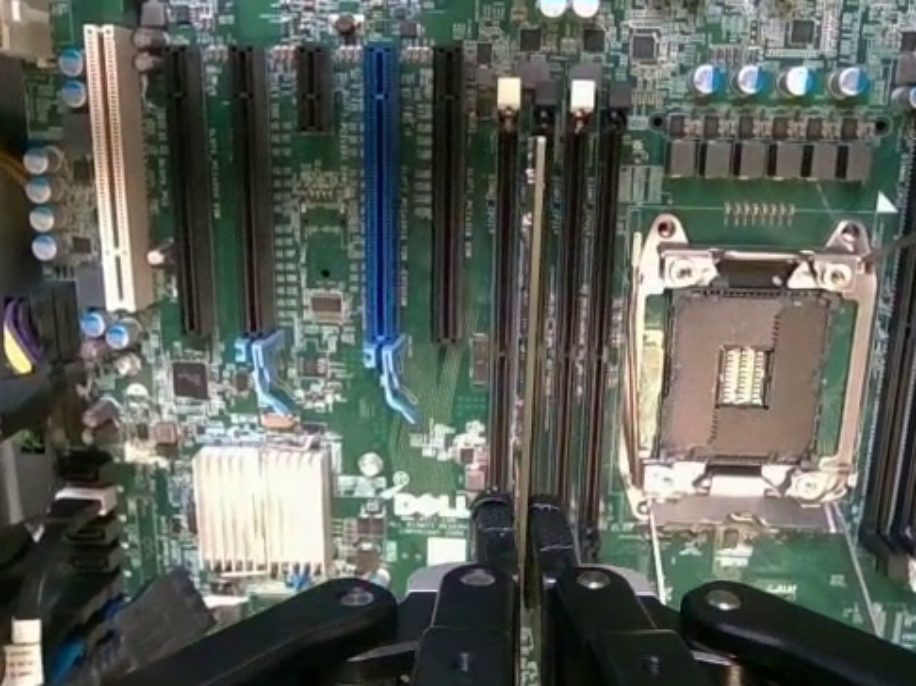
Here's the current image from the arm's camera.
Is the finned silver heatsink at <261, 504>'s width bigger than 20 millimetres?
yes
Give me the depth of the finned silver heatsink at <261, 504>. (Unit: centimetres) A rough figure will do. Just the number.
25
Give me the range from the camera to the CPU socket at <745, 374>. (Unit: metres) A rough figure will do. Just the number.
0.24
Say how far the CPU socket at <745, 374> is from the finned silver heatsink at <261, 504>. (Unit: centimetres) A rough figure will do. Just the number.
16
